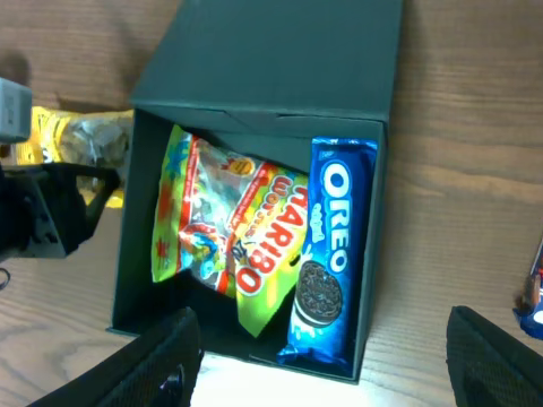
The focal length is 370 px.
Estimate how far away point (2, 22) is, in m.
0.411
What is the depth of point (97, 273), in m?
0.380
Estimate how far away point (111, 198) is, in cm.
33.3
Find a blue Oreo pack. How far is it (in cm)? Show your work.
Pixel: (342, 156)
Edge pixels: (314, 359), (344, 139)
Span in pixels = √((344 - 314)² + (359 - 139)²) = 222 px
Real span ≈ 16.8 cm
Distance from the camera = focal length × real span / span in pixels = 370 × 16.8 / 222 = 28.0 cm
